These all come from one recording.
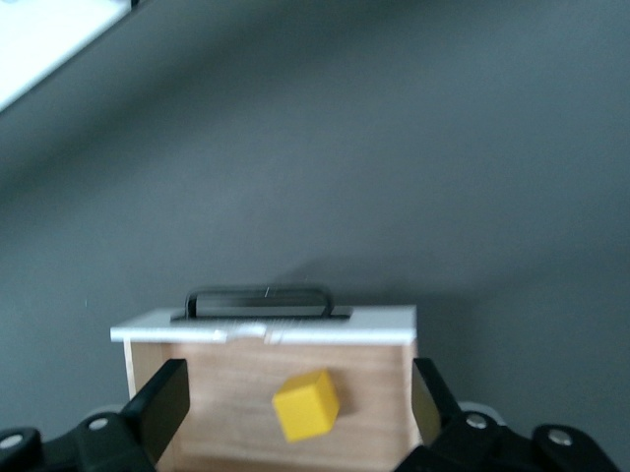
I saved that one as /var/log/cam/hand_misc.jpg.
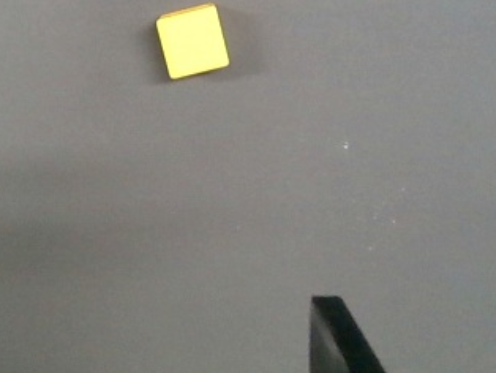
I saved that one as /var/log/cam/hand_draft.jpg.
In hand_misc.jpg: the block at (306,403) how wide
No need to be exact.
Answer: Looks like 3 inches.
